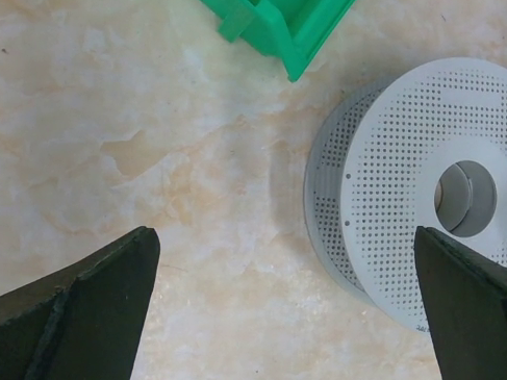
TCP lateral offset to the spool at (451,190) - right 13.8 centimetres
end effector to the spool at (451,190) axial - 15.1 centimetres
